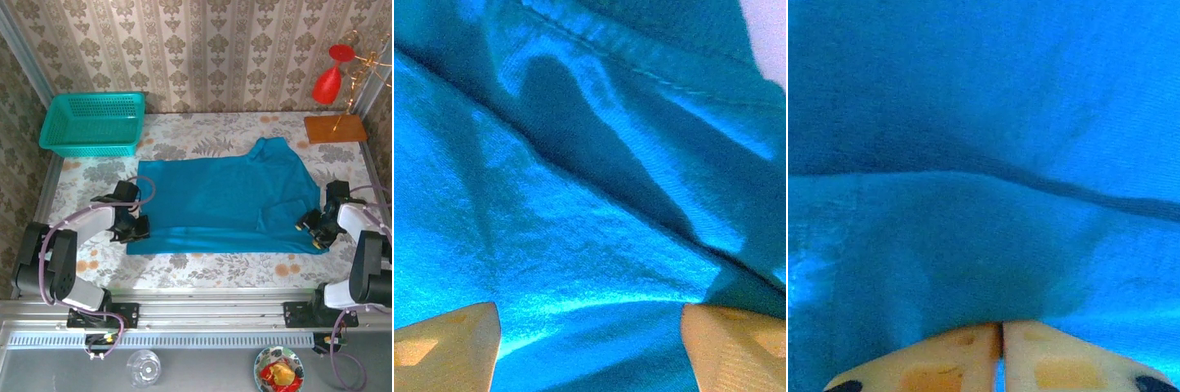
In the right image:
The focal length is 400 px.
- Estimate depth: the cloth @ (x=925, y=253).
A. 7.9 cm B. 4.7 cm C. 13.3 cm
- A
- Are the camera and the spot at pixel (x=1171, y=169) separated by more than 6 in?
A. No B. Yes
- A
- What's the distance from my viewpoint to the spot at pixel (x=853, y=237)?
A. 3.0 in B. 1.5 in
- A
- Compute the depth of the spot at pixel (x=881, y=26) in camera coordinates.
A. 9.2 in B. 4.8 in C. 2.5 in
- C
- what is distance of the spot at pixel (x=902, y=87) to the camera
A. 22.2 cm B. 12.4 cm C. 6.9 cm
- C
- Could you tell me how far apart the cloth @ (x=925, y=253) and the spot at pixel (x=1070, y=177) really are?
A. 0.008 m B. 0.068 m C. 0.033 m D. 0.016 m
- C
